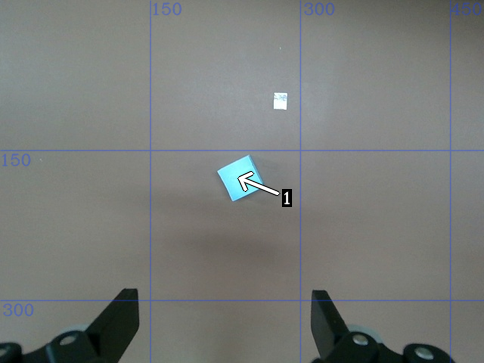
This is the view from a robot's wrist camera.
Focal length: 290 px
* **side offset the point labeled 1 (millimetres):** right: 4
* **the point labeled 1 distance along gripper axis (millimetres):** 354
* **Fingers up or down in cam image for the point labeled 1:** up
